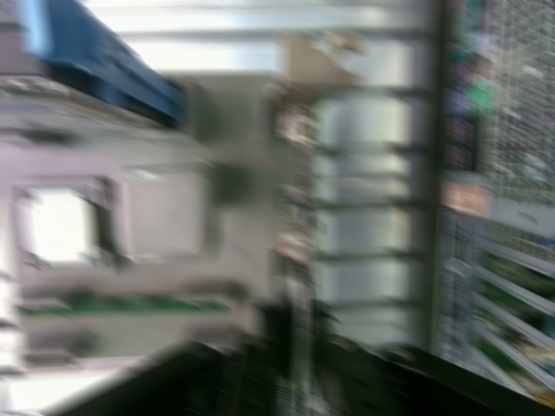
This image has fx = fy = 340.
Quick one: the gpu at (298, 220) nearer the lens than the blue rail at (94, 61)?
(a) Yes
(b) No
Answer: b
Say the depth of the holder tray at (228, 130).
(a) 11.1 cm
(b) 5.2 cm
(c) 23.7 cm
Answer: c
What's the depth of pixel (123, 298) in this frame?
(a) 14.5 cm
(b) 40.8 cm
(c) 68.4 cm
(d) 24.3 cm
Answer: d
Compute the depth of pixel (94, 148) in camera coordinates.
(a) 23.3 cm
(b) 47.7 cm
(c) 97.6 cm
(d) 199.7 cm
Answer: a
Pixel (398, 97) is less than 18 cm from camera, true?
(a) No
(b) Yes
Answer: a
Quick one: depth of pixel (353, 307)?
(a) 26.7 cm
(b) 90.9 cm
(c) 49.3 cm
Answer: a
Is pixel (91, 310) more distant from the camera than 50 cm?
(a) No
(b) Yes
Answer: a
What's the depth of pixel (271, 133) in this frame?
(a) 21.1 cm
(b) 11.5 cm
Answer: a
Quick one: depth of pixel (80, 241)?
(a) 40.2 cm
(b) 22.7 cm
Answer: b
